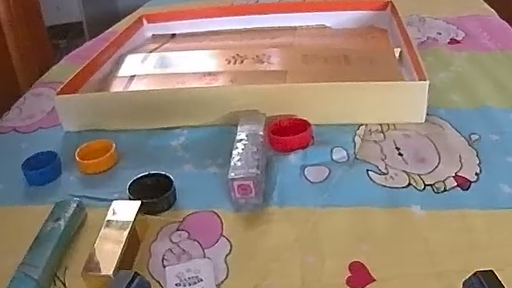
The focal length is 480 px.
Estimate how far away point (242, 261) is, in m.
0.239
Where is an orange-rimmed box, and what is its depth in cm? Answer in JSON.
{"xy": [321, 61], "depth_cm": 44.1}
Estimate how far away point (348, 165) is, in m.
0.307
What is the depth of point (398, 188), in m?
0.284
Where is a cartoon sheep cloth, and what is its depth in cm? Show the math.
Pixel: (411, 155)
Edge pixels: (354, 154), (476, 154)
Span in the image = 476 - 354 = 122 px
Physical span ≈ 8.4 cm
Distance = focal length · physical span / span in the image = 480 · 8.4 / 122 = 33.0 cm
